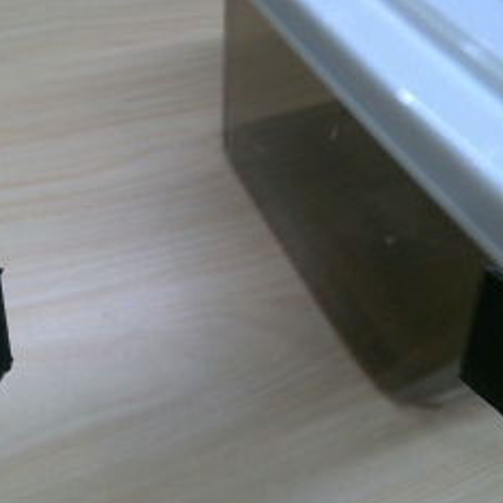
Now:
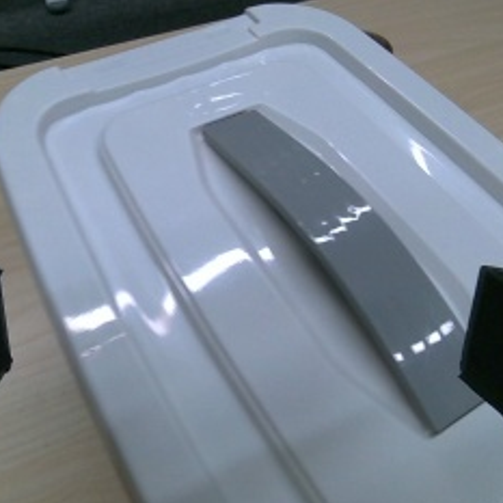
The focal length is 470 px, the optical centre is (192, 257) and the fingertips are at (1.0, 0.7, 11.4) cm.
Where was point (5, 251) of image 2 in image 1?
[134, 102]
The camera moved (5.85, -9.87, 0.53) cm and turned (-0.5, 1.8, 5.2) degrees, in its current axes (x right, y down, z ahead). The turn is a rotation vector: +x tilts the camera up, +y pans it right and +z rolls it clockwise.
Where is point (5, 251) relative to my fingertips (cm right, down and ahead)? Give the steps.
In image 1: (134, 102)
Lens distortion: small
With the camera's turn undone = (134, 102) rotated by (0.5, -1.8, -5.2) degrees = (105, 103)
Parallax in y = 103 - 251 = -148 px
Pixels from centre = 103 - 257 = -154 px
Depth = (focal length * move down - pixels from centre * move ahead) / parallax = (470 * (-9.87) - (-154) * 0.53) / (-148) = (-4638.9 - (-81.62)) / (-148) = -4557.28 / (-148) = 30.8 cm
Right of the camera = (x - centre x) * depth / focal length = (5 - 192) * 30.8 / 470 = -12.3 cm
Down from the camera = (y - centre y) * depth / focal length = (251 - 257) * 30.8 / 470 = -0.4 cm
From the fingertips = (right, down, depth) - fingertips = (-12.3, -0.4, 30.8) - (1.0, 0.7, 11.4) = (-13.3, -1.1, 19.4) cm
Between the fingers? no
